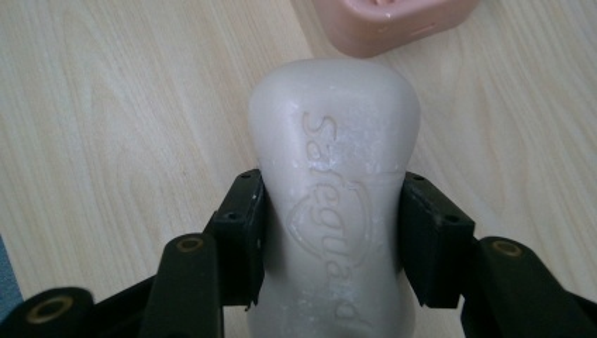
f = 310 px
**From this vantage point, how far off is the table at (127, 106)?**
Roughly 15.8 centimeters.

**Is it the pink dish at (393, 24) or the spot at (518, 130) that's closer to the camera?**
It looks like the pink dish at (393, 24) is nearer.

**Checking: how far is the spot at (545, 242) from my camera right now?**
Roughly 16.0 centimeters from the viewpoint.

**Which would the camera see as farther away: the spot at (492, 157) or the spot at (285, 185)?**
That's the spot at (492, 157).

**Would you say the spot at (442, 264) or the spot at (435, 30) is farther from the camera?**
That's the spot at (435, 30).

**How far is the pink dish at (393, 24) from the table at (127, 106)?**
13.8 centimeters or so.

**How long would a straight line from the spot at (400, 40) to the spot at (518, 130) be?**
They're about 8.1 centimeters apart.

